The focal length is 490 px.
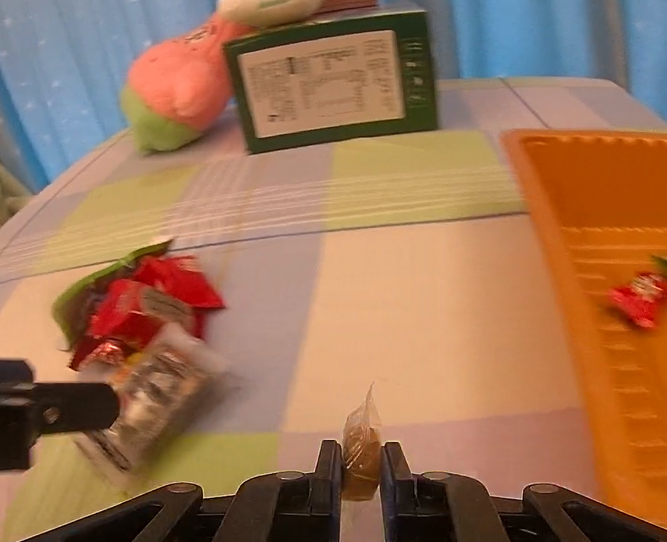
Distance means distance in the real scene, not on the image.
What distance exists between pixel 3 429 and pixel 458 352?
20.8 cm

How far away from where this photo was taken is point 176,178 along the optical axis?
0.52 meters

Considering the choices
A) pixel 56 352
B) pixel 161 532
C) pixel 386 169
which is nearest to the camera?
pixel 161 532

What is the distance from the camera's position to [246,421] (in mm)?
235

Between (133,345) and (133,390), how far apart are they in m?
0.05

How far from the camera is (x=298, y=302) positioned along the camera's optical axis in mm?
305

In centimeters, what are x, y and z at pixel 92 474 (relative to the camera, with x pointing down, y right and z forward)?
(10.1, -12.7, 22.1)

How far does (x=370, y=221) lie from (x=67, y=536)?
32.1 cm

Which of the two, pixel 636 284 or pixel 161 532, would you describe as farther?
pixel 636 284

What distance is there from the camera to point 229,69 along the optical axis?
0.48 meters

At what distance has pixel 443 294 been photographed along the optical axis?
11.30 inches

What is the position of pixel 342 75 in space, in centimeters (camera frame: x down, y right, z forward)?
(-19.7, 0.7, 47.2)

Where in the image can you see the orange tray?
(545, 195)

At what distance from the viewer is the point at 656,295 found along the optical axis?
228 mm

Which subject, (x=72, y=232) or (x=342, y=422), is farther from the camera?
(x=72, y=232)

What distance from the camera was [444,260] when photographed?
12.38 inches

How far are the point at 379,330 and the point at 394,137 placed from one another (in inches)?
11.21

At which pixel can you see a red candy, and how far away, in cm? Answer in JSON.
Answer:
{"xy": [640, 297], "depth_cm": 23.2}

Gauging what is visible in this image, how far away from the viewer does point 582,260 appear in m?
0.29

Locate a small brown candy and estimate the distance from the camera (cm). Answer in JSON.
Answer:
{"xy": [360, 453], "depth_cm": 12.4}
